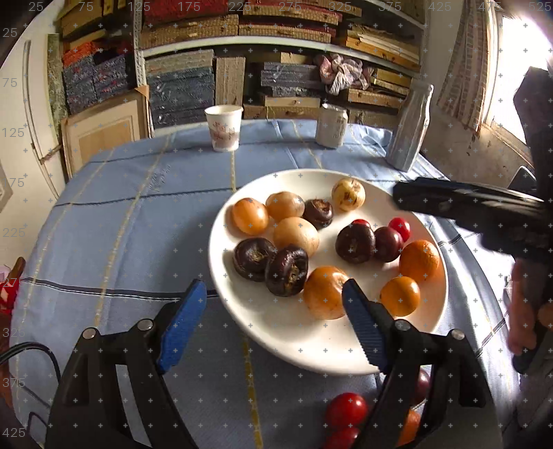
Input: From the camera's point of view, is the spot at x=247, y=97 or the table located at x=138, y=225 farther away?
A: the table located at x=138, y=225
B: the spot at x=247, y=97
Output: B
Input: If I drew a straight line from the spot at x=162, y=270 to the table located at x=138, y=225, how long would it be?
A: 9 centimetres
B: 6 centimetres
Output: A
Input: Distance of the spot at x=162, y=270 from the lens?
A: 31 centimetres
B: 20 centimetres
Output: B
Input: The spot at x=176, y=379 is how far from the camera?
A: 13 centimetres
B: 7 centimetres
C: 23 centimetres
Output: A
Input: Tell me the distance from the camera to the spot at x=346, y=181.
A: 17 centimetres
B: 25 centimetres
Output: B
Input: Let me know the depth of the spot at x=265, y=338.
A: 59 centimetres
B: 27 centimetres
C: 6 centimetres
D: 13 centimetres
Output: D
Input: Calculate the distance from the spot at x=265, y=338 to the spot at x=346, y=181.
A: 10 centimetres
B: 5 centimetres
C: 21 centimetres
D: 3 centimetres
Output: C
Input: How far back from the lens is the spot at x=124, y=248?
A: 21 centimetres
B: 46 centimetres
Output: A
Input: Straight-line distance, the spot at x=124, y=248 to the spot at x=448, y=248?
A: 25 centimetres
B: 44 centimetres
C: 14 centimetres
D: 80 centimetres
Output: B
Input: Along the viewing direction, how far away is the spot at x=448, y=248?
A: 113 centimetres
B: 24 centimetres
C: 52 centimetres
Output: B
